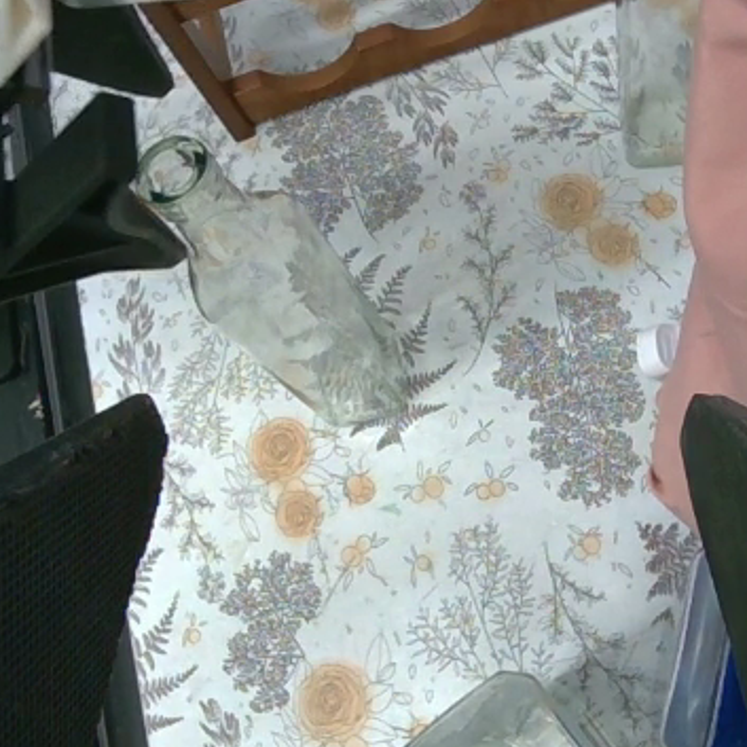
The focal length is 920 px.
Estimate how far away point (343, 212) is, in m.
0.61
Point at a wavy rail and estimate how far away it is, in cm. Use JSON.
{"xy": [388, 49], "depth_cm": 62.0}
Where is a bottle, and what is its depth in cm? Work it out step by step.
Location: (276, 293)
Opposite edges: (214, 323), (324, 242)
Span in the image = √((324 − 214)² + (323 − 242)²) = 137 px
True span ≈ 6.2 cm
Distance from the camera = focal length × true span ÷ span in the image = 920 × 6.2 ÷ 137 = 41.6 cm
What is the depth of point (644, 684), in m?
0.47
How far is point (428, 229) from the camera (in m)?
0.60
